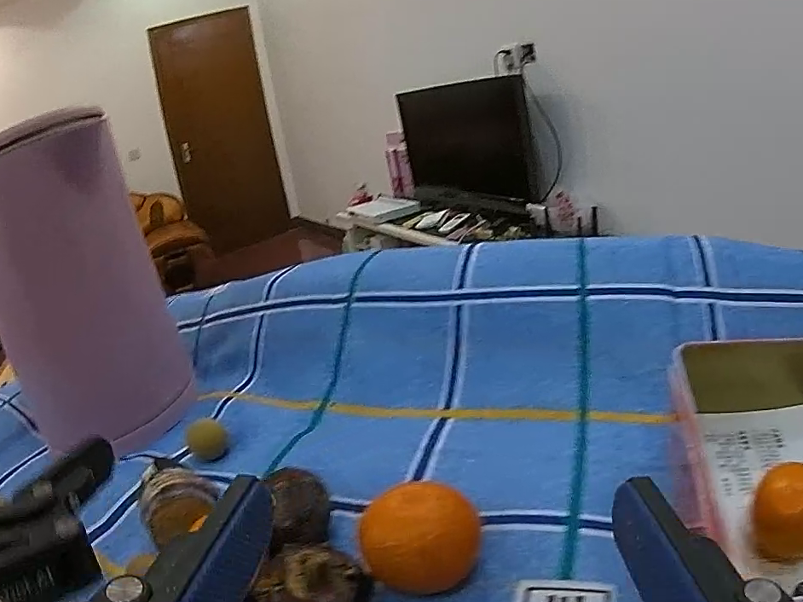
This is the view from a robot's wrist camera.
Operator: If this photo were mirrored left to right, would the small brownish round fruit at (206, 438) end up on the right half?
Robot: Yes
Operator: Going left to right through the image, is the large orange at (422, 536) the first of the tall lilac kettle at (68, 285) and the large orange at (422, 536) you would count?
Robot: No
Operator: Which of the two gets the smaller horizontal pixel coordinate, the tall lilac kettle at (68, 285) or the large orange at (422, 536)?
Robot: The tall lilac kettle
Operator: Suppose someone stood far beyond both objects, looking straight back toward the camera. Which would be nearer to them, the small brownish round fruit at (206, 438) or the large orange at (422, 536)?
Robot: The small brownish round fruit
